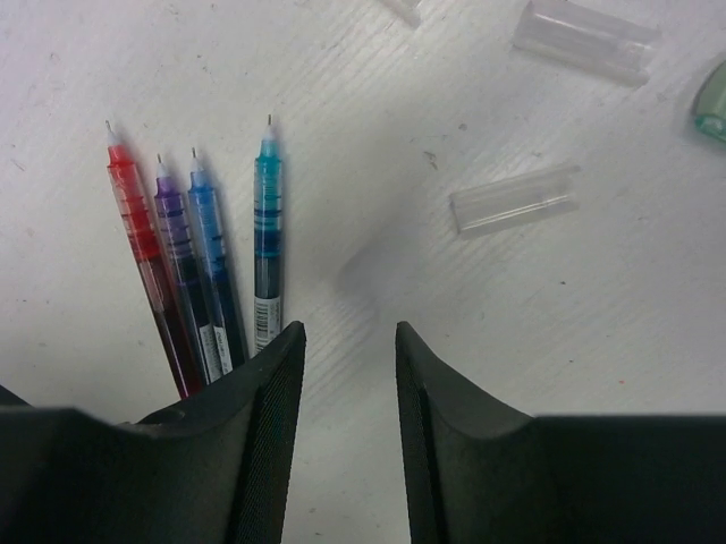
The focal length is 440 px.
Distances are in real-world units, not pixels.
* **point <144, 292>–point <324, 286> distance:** 7 centimetres
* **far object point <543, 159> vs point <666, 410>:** Point <666, 410>
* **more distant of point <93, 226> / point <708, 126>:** Point <93, 226>
